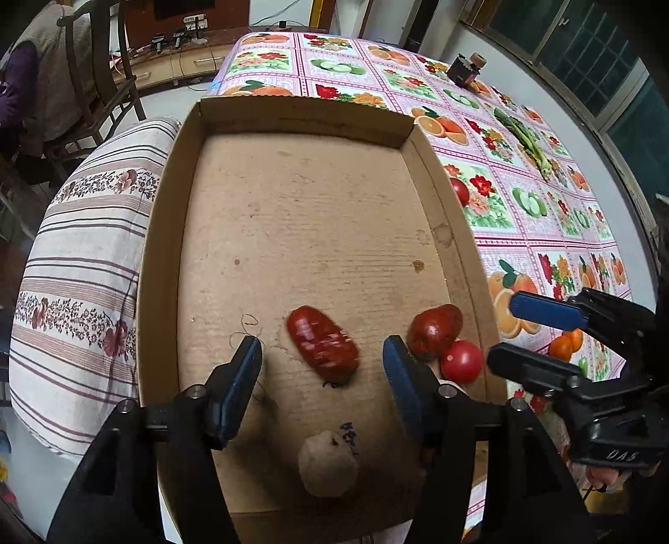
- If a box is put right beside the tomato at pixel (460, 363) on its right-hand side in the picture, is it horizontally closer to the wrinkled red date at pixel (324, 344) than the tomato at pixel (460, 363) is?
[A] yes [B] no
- B
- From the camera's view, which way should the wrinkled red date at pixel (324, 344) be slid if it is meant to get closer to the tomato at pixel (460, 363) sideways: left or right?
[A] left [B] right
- B
